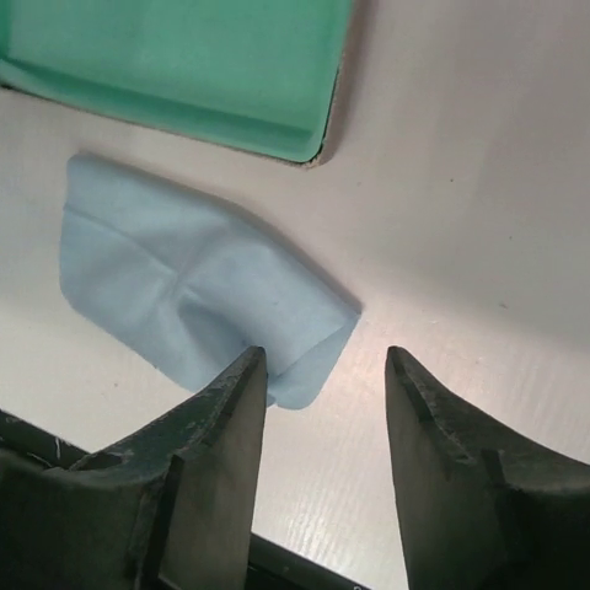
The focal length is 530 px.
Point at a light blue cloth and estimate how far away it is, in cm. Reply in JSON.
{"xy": [180, 279], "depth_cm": 20.9}
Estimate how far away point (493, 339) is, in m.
0.186
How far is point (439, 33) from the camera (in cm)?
16.9
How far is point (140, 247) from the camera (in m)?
0.218
